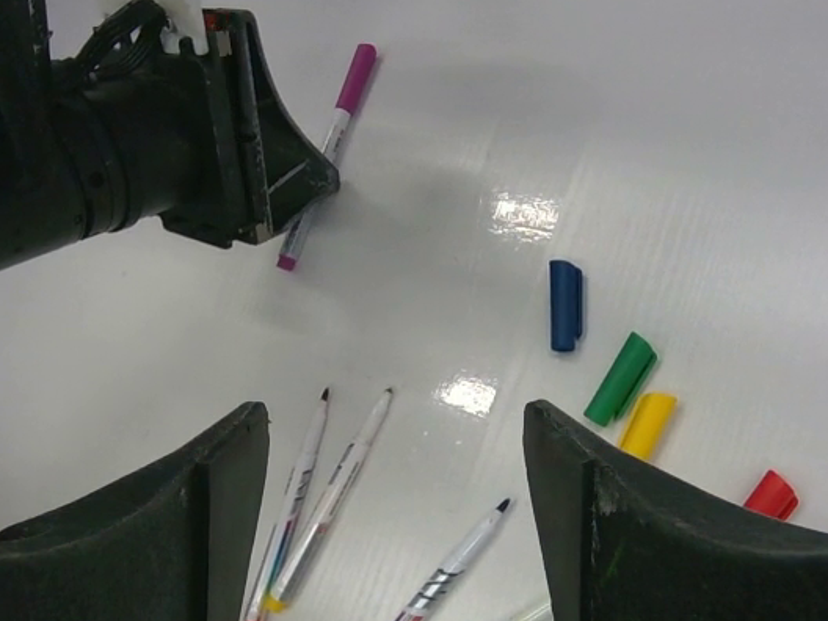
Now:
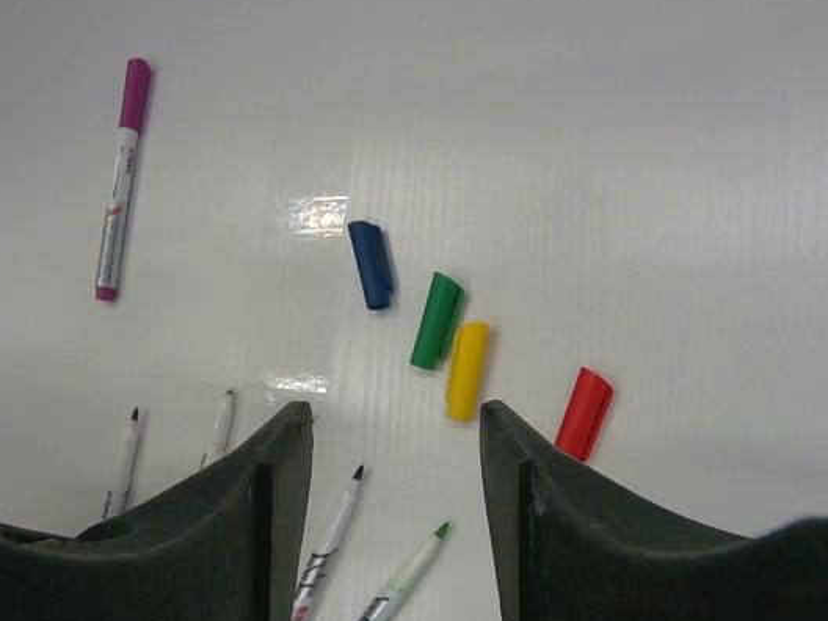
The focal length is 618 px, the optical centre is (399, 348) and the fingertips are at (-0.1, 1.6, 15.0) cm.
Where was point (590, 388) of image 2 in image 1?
[775, 493]
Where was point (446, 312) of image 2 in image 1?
[633, 375]
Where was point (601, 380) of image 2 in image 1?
[788, 488]
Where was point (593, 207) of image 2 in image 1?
[821, 309]
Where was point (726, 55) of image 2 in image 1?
out of view
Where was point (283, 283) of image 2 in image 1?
[468, 300]
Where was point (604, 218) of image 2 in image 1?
out of view
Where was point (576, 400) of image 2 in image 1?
[756, 502]
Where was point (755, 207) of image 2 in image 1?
out of view
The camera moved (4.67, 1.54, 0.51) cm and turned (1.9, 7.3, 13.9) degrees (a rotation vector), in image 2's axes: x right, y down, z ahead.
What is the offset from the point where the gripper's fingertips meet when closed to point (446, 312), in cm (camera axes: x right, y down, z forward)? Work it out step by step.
In image 1: (633, 375)
Lens distortion: small
Corrected for the turn = (633, 375) rotated by (-1.9, -7.3, -13.9) degrees = (550, 348)
Disparity in x = 550 − 446 = 104 px
Pixels from centre = 550 − 399 = 151 px
Depth = (focal length × move right − pixels from centre × move ahead) ÷ disparity = (618 × 4.67 − 151 × 0.51) ÷ 104 = (2886.06 − 77.01) ÷ 104 = 2809.05 ÷ 104 = 27.0 cm
Right of the camera = (x − centre x) × depth ÷ focal length = (446 − 399) × 27.0 ÷ 618 = 2.1 cm
Down from the camera = (y − centre y) × depth ÷ focal length = (312 − 348) × 27.0 ÷ 618 = -1.6 cm
From the fingertips = (right, down, depth) − fingertips = (2.1, -1.6, 27.0) − (-0.1, 1.6, 15.0) = (2.2, -3.2, 12.0) cm
Between the fingers? no
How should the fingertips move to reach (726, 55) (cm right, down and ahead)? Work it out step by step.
In image 1: out of view, so can't triangulate
Estimated depth ≈ 23.9 cm
Right of the camera ≈ 12.9 cm
Down from the camera ≈ -11.5 cm
From the fingertips = (right, down, depth) − fingertips = (12.9, -11.5, 23.9) − (-0.1, 1.6, 15.0) = (13.0, -13.1, 8.9) cm
Between the fingers? no
